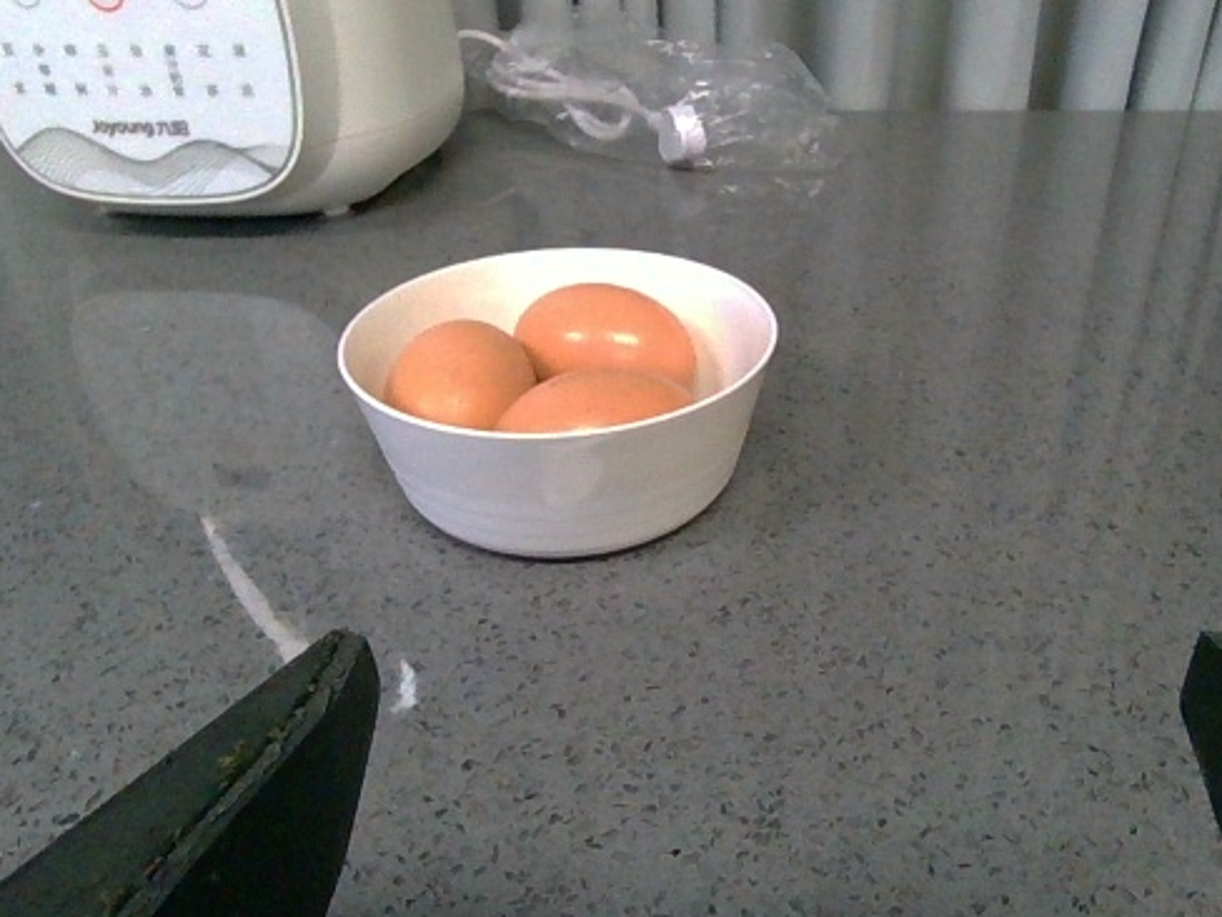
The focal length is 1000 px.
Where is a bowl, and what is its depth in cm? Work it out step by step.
Pixel: (609, 487)
Opposite edges: (359, 403), (754, 403)
Size in the image = 754 - 359 = 395 px
True size ≈ 9.6 cm
Depth = focal length * true size / size in the image = 1000 * 9.6 / 395 = 24.3 cm
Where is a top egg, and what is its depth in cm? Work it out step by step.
Pixel: (592, 324)
Opposite edges: (517, 327), (689, 339)
Size in the image = sqrt((689 - 517)^2 + (339 - 327)^2) = 172 px
True size ≈ 5.2 cm
Depth = focal length * true size / size in the image = 1000 * 5.2 / 172 = 30.2 cm
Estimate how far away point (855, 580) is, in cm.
25.3
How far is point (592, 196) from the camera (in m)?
0.53
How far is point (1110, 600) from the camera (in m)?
0.24
